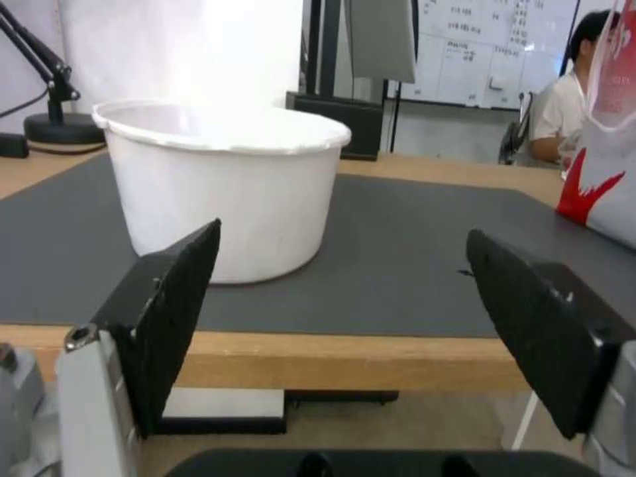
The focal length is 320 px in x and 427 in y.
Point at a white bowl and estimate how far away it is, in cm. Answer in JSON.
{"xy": [226, 185], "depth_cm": 23.1}
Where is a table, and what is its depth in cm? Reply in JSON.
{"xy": [345, 360], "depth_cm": 23.3}
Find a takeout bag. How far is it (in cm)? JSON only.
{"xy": [606, 166], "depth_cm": 44.1}
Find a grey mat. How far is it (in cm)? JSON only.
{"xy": [397, 252], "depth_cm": 35.9}
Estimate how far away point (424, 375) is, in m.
0.244
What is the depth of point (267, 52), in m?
0.780
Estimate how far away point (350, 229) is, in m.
0.399
